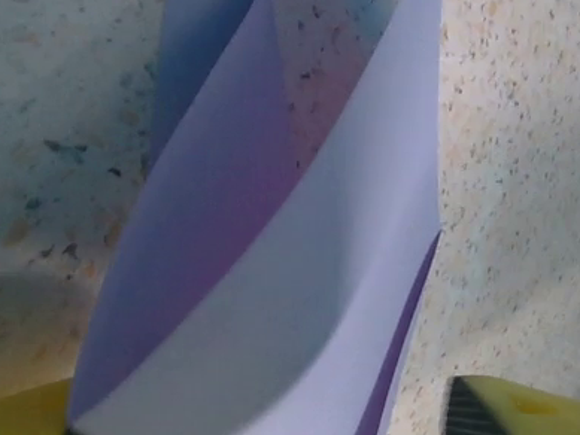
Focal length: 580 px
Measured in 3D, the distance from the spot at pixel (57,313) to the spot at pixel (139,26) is 0.047 m.
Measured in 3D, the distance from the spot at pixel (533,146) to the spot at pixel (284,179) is 0.130 m.
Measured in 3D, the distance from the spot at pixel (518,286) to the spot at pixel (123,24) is 0.212 m.
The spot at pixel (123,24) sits 0.083 m from the camera.
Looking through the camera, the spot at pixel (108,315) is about 0.091 m away.
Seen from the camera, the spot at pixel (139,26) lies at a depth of 0.085 m.
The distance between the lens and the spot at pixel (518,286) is 0.248 m.
